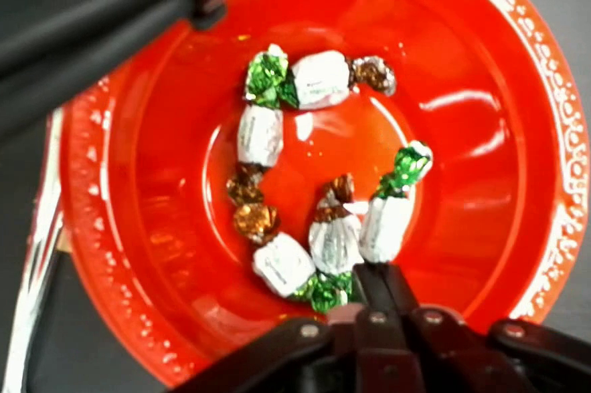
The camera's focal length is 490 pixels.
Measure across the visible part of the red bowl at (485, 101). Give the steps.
True size ≈ 17.9 cm
Edge pixels: (65, 215), (585, 127)
Size in pixels = √((585 - 65)² + (215 - 127)²) = 527 px
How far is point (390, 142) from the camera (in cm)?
20.3
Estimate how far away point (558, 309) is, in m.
0.237
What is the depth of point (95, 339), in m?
0.195
